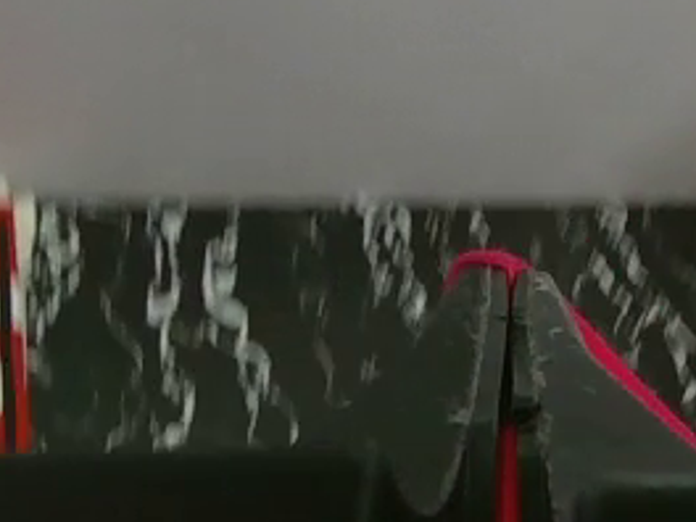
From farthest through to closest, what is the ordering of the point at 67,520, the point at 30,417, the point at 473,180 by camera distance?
the point at 473,180 → the point at 30,417 → the point at 67,520

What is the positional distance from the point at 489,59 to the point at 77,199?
31.0 centimetres

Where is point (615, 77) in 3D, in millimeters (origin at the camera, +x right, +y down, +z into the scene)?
(209, -143, 777)

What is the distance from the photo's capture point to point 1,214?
2.375 feet

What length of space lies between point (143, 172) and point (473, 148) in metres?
0.248

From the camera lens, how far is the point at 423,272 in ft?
2.605

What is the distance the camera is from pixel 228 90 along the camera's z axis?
0.714m

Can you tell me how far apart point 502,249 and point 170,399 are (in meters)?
0.293

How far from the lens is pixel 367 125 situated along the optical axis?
0.768 metres

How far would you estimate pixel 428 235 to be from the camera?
82.1 centimetres

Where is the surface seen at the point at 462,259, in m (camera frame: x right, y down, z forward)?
(0.091, -0.002, 0.811)

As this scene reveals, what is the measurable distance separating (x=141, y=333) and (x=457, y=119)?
0.274 meters

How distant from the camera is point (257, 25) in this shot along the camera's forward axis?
67.5 centimetres

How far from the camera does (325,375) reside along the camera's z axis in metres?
0.715

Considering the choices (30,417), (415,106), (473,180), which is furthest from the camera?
(473,180)

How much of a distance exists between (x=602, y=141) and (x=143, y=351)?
1.304ft

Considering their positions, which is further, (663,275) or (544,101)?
(663,275)

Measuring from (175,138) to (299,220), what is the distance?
0.116 meters

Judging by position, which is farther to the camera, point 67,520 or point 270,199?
point 270,199

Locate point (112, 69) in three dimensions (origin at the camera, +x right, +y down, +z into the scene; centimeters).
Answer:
(-14.8, -12.3, 68.2)

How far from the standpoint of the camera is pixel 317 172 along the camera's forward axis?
79.7cm

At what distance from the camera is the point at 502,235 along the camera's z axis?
2.752 ft
